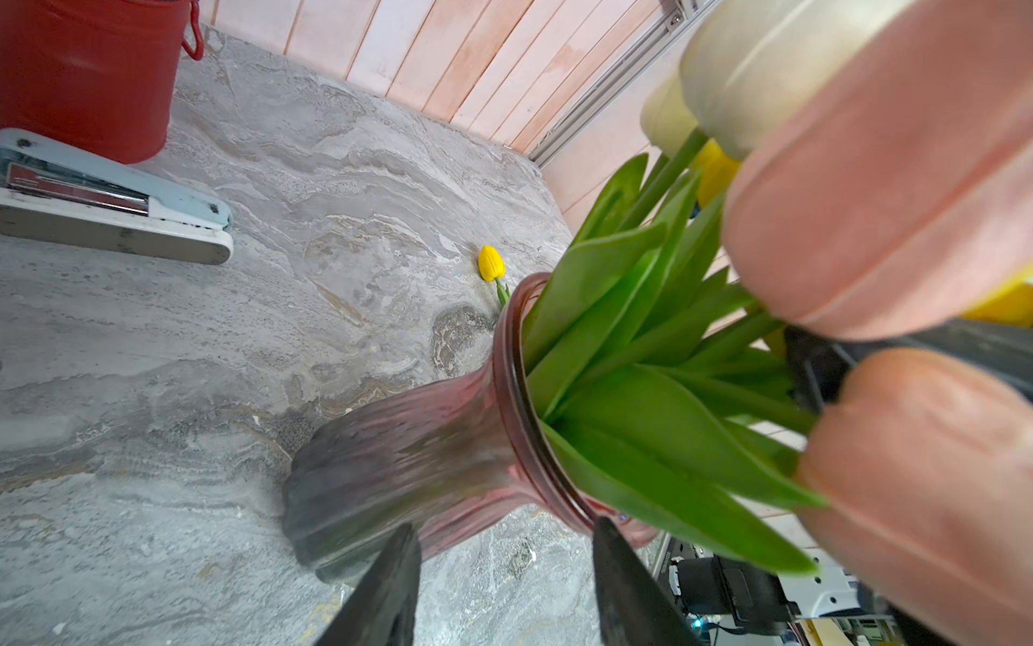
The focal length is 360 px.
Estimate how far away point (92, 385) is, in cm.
19.5
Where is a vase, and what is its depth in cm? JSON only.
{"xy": [439, 456], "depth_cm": 15.4}
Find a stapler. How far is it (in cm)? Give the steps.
Pixel: (105, 191)
Edge pixels: (107, 249), (120, 163)
Span in the image = sqrt((120 - 107)**2 + (249 - 163)**2) = 87 px
Real span ~ 5.0 cm
Distance = focal length * real span / span in the image = 360 * 5.0 / 87 = 20.7 cm
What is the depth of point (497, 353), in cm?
11.7
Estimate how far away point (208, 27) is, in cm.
34.0
